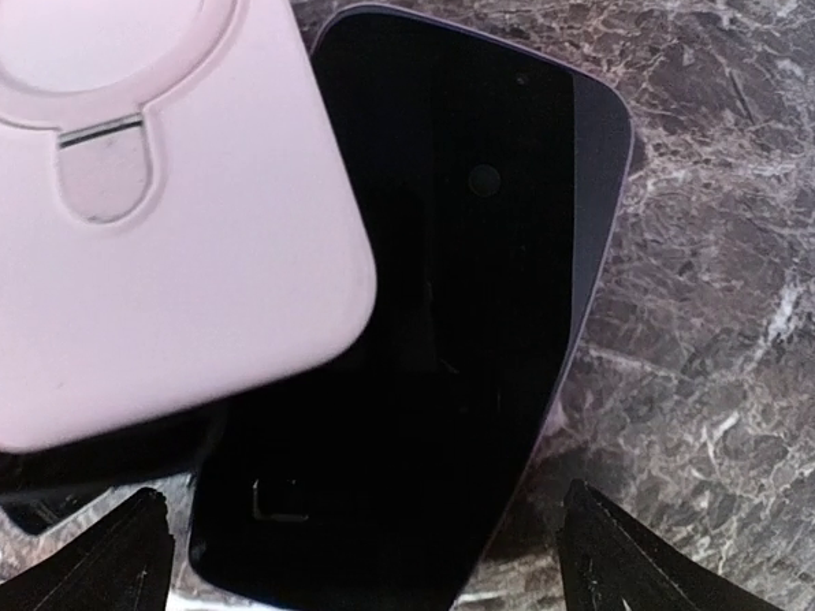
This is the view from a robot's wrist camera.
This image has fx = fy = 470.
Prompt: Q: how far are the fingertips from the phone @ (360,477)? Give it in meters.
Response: About 0.010 m straight-line.

